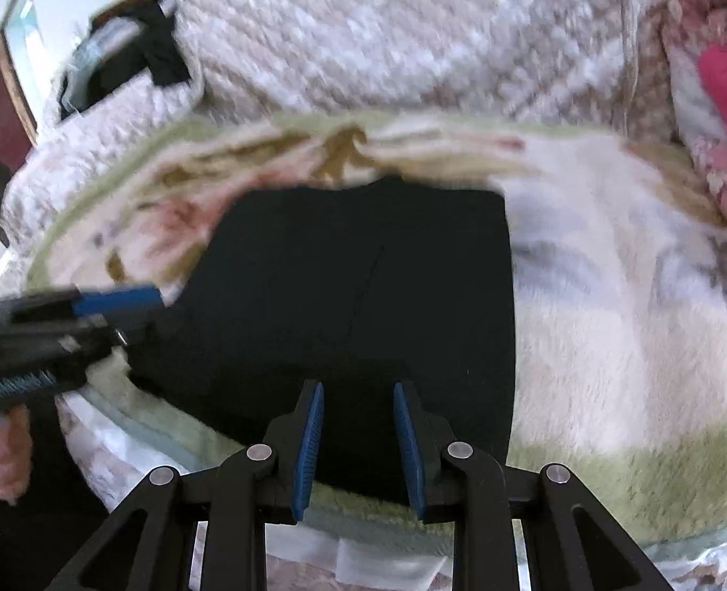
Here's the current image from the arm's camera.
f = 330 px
Seen from the camera, the spot at pixel (418,140) lies at a depth of thirty-three centimetres.
The range from the camera to the spot at pixel (323,194) is twenty-three centimetres.
The camera depth at the spot at pixel (401,413) is ten centimetres.
The range from the camera to the spot at pixel (320,37) is forty-one centimetres.
From the viewpoint, the spot at pixel (414,218) is farther than the spot at pixel (486,407) by approximately eight centimetres.
